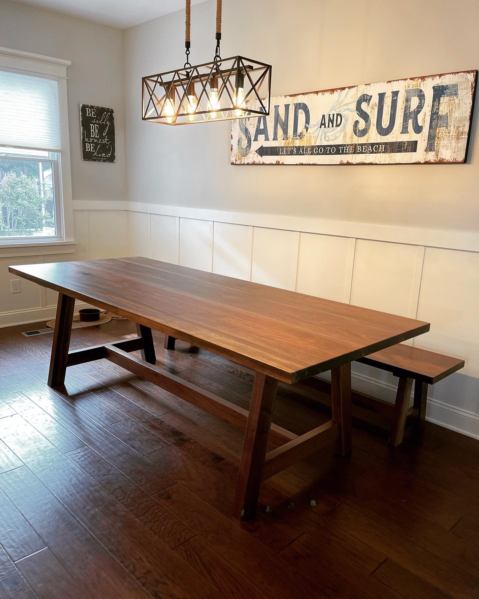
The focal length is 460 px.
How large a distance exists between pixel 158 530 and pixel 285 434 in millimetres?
672

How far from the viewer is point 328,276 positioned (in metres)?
3.11

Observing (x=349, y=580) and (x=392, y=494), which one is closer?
(x=349, y=580)

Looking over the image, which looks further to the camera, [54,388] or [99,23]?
[99,23]

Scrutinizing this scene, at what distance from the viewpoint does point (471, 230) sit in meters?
2.43

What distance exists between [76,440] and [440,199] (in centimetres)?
232

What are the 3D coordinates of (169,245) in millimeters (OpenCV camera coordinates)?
(-677, -523, 4438)

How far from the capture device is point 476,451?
2.44 m

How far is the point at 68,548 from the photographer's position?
1.65 metres

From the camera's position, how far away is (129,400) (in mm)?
2842

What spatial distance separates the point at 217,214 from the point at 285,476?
233cm

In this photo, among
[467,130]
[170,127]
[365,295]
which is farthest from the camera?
[170,127]

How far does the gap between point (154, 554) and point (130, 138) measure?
13.3 feet

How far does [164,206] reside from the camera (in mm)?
4395

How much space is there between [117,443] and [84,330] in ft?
6.40

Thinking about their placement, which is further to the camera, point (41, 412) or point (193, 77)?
point (41, 412)

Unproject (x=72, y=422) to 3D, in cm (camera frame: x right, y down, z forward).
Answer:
(-92, 67, 253)

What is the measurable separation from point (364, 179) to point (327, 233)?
0.41 m

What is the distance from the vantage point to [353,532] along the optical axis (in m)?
1.80

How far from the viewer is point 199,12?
3.77 meters

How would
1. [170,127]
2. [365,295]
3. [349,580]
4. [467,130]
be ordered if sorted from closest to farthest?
[349,580] → [467,130] → [365,295] → [170,127]

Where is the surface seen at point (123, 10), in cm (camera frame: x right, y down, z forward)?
(-100, -250, 399)

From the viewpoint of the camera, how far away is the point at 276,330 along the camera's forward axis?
5.98 ft
